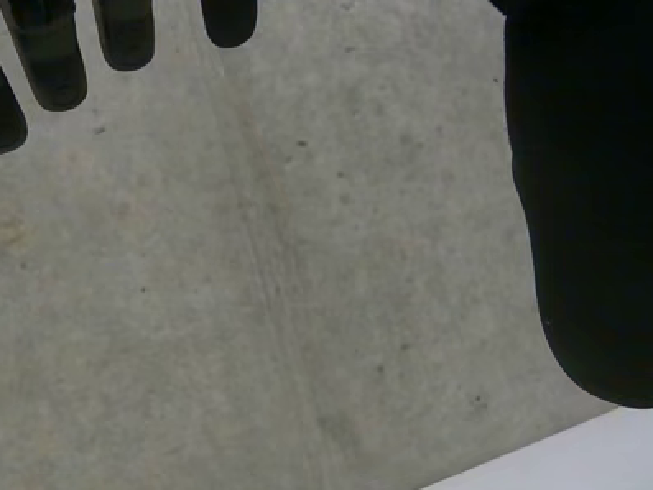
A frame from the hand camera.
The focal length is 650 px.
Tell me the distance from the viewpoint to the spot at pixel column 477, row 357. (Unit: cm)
approx. 80.5 centimeters
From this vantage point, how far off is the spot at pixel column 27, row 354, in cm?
approx. 62.0 centimeters
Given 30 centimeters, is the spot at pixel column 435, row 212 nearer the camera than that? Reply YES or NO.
NO
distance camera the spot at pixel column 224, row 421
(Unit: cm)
approx. 68.9 centimeters
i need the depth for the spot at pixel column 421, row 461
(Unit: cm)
approx. 77.1 centimeters
